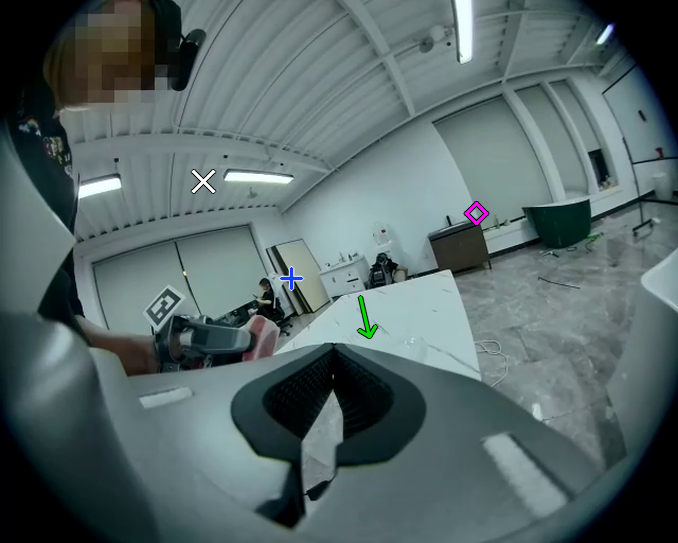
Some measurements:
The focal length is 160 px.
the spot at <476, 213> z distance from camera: 2.06 m
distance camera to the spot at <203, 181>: 1.95 m
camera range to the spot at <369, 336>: 0.50 m
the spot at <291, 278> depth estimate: 3.73 m
